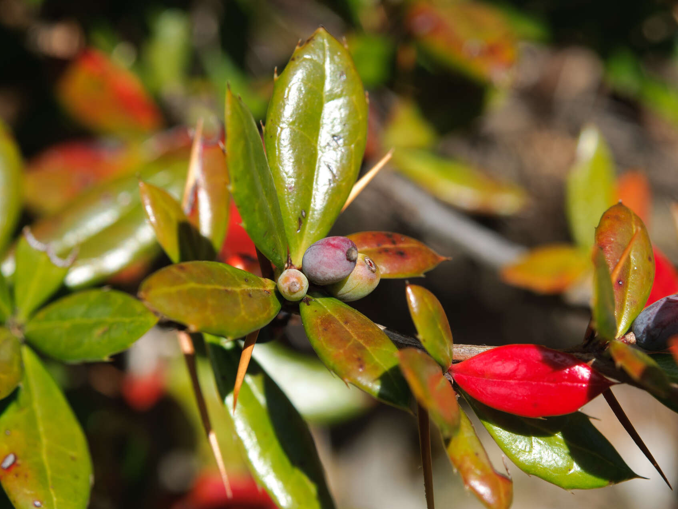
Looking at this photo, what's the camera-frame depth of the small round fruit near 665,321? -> Somewhere near 7.9 cm.
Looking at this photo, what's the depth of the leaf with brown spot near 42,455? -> Somewhere near 9.5 cm.
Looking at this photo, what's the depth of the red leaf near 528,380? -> Somewhere near 7.8 cm.
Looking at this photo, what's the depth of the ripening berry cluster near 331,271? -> Somewhere near 7.8 cm.
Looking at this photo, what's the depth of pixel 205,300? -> Somewhere near 7.1 cm.
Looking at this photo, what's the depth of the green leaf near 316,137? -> Somewhere near 8.9 cm.
